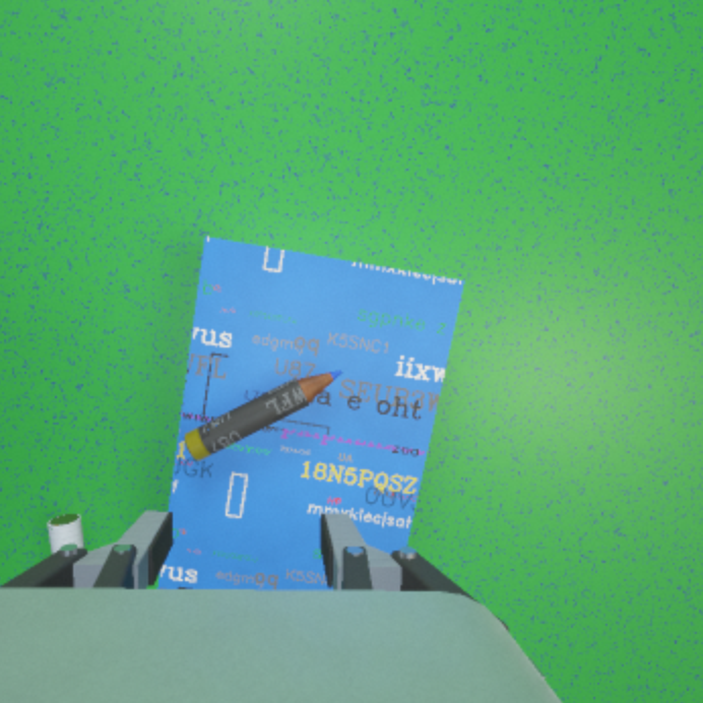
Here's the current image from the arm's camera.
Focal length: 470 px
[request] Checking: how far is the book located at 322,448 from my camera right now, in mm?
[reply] around 246 mm
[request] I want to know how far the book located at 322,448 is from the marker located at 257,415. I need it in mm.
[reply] around 43 mm
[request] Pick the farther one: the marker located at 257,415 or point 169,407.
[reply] point 169,407
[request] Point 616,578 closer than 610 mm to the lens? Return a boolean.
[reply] true
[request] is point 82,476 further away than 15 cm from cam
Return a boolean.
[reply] true
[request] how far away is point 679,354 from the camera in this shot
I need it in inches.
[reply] around 12.4 in
